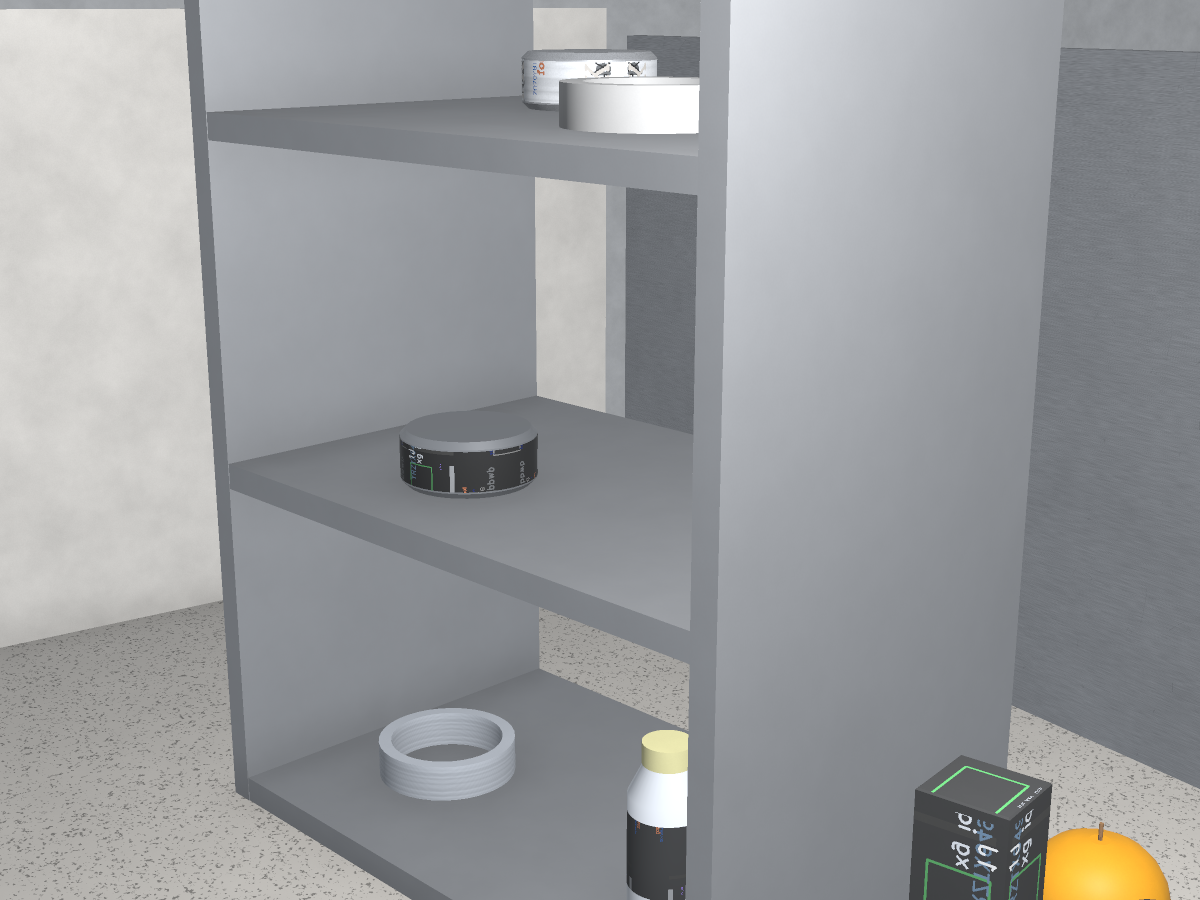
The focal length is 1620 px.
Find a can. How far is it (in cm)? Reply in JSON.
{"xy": [468, 454], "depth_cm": 95.8}
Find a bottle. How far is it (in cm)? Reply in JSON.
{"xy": [658, 819], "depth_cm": 90.9}
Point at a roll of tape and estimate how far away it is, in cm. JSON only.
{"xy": [630, 105], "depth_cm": 82.4}
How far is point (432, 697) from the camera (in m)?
1.207
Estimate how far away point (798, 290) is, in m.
0.747
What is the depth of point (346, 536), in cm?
112.1
